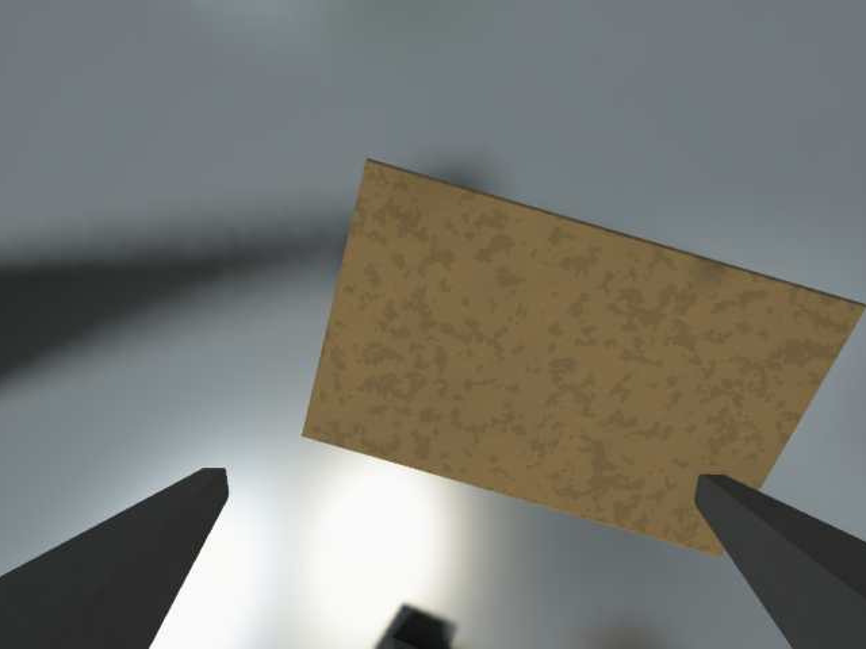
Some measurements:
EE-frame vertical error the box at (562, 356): up by 1.5 cm
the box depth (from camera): 12.0 cm
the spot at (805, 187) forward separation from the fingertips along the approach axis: 7.6 cm
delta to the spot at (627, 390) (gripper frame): right by 4.7 cm / up by 0.6 cm / forward by 3.4 cm
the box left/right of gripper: right
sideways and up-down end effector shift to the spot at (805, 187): right by 11.4 cm / up by 5.8 cm
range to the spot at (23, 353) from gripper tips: 19.0 cm
